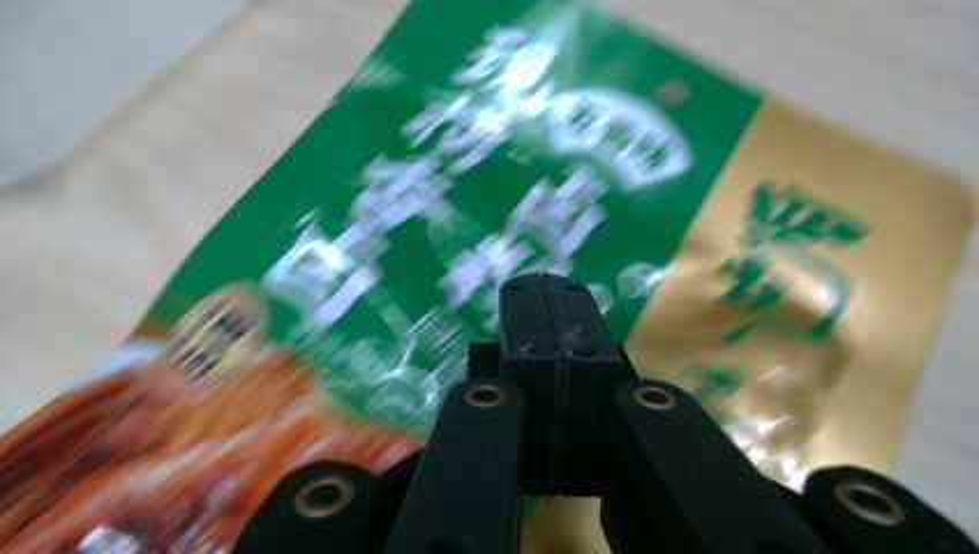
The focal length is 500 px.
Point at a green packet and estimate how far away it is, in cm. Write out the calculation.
Location: (527, 144)
Opposite edges: (162, 293), (965, 200)
Size in pixels = sqrt((965 - 162)^2 + (293 - 200)^2) = 808 px
Real size: about 22.0 cm
Depth = focal length * real size / size in pixels = 500 * 22.0 / 808 = 13.6 cm
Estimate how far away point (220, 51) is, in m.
0.164
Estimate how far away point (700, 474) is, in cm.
5.5
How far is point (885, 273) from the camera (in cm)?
13.1
